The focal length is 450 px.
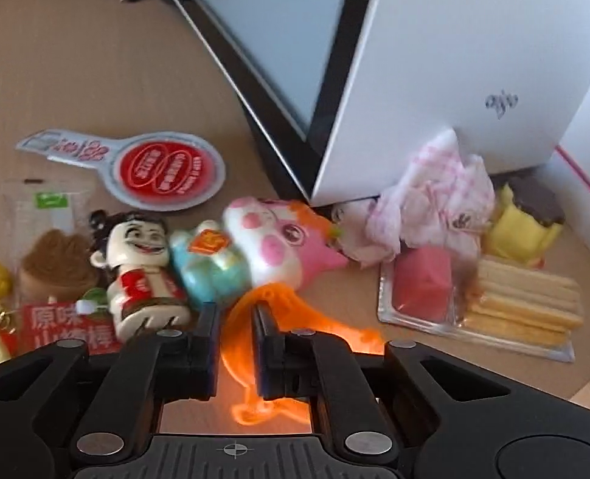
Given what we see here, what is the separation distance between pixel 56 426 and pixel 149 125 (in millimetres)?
221

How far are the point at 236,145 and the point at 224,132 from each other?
14 mm

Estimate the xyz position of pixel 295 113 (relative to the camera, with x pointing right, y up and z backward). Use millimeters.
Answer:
(1, 60, -215)

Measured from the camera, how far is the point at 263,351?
107mm

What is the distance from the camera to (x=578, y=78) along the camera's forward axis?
24.0 centimetres

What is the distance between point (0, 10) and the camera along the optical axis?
0.337 m

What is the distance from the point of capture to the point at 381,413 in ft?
0.242

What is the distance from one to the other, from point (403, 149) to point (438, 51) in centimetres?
5.1

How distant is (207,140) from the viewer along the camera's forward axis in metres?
0.261

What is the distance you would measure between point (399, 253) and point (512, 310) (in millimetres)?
65

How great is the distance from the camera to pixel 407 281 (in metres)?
0.212

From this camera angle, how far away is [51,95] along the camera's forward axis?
26.0 cm

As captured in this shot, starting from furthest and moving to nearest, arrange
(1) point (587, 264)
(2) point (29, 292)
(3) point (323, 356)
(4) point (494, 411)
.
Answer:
(1) point (587, 264) → (2) point (29, 292) → (3) point (323, 356) → (4) point (494, 411)

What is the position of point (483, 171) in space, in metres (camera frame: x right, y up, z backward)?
(0.100, 0.034, -0.225)

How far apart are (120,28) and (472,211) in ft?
1.039

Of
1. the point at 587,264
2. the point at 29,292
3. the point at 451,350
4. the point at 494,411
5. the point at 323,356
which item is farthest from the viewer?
the point at 587,264

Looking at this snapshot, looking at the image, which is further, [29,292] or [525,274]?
[525,274]

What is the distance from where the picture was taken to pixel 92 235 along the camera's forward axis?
17.8 centimetres

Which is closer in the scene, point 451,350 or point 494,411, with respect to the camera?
point 494,411

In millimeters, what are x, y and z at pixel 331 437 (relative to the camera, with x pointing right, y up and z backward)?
(6, -31, -66)

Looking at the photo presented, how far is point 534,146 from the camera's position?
0.903 feet

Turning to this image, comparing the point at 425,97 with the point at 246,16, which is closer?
the point at 425,97

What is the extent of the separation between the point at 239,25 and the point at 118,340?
0.663 ft
